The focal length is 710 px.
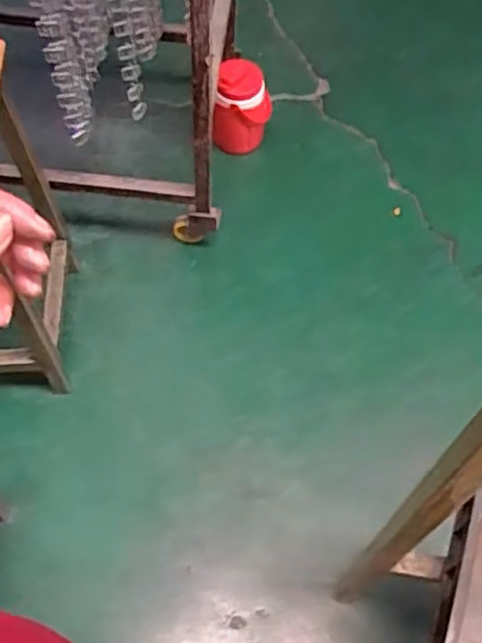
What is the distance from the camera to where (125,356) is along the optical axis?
1447 mm

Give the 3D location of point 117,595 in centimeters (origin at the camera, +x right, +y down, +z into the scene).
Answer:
(-20.2, 45.0, 121.8)

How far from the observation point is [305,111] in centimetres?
178.6

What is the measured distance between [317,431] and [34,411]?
0.54 m

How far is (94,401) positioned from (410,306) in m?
0.68

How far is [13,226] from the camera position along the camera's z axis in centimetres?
30.0

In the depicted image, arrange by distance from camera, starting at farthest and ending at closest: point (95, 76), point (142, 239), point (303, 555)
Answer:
point (142, 239) → point (95, 76) → point (303, 555)

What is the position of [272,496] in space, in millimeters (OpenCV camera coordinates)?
(57, 313, 1315)

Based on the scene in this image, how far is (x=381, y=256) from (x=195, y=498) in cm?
67.2

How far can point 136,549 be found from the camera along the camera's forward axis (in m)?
1.23

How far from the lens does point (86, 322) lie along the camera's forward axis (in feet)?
4.79

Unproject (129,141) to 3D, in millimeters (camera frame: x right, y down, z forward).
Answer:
(-269, -439, 1705)

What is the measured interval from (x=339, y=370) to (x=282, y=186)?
48.7 cm

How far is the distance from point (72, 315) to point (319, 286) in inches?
20.50

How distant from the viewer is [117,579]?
4.000 feet

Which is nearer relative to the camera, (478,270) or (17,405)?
(17,405)

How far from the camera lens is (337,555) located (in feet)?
4.16

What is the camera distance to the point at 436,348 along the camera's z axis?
1457 mm

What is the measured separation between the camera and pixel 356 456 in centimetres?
137.2

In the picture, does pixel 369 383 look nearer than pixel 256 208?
Yes

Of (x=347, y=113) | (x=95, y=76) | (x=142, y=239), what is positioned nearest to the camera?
(x=95, y=76)

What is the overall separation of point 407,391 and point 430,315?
17.7cm

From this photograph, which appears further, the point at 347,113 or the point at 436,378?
the point at 347,113
